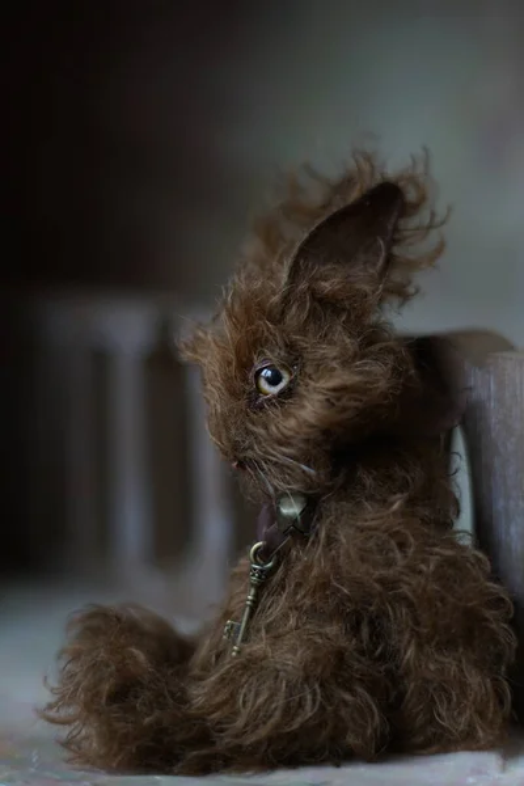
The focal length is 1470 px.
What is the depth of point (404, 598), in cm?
39.5
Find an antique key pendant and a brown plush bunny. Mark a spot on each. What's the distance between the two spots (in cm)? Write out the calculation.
Antique key pendant: at (250, 600), depth ≈ 41.2 cm
Brown plush bunny: at (326, 527), depth ≈ 40.4 cm
Difference across the image ≈ 3.0 cm
Depth difference = 41.2 − 40.4 = 0.8 cm
Distance = √(difference across the image² + depth difference²) = √(3.0² + 0.8²) = 3.1 cm
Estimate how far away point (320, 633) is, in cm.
39.2
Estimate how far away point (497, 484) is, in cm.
43.5
